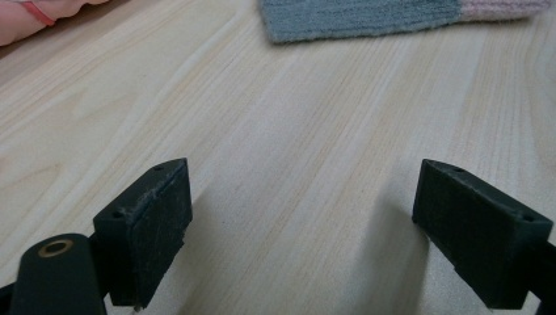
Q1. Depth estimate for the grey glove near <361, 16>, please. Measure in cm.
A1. ~14.1 cm.

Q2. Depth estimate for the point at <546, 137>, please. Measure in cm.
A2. ~11.9 cm.

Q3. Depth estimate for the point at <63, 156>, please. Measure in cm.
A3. ~11.3 cm.

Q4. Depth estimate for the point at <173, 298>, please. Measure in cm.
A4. ~8.9 cm.

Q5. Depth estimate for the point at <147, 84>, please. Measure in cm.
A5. ~13.1 cm.

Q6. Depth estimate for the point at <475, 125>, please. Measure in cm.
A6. ~12.1 cm.

